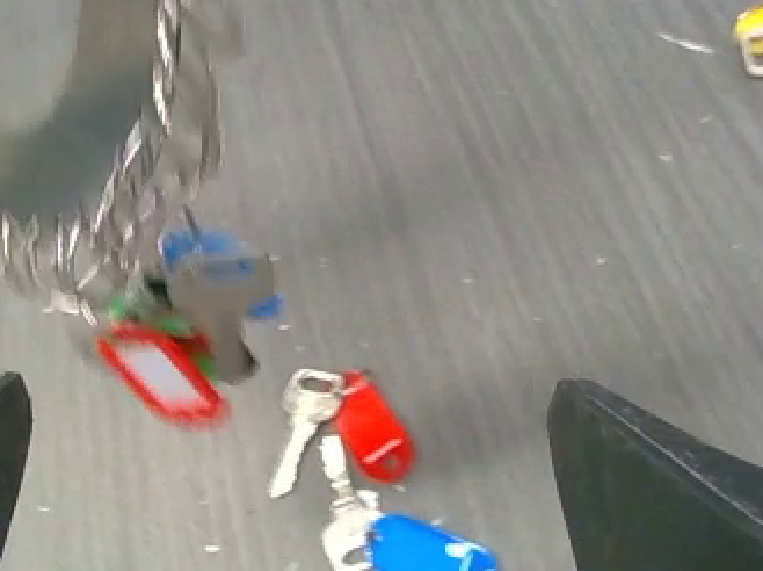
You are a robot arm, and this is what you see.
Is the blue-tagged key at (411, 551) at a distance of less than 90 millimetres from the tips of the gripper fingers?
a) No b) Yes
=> a
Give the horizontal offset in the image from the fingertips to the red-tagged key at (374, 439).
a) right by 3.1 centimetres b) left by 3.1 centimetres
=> a
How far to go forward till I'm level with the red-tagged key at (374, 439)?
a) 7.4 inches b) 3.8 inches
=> b
